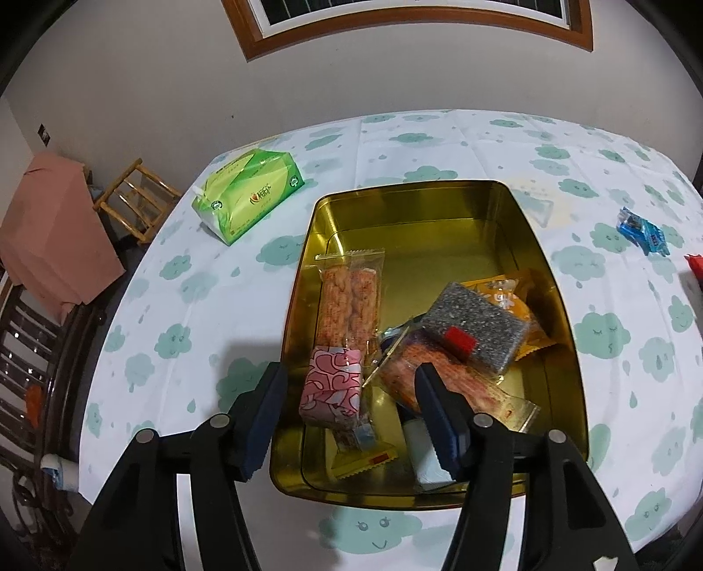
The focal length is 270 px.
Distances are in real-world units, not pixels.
point 330,80 to point 494,100 straight line = 69.8 cm
estimated depth of point 471,207 = 22.6 cm
farther from lens, point 494,100 or point 391,404 = Point 494,100
farther target (point 255,124, point 330,80) = Point 255,124
true distance point 400,453 to point 391,404 = 3.5 cm
point 471,293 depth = 15.2 cm
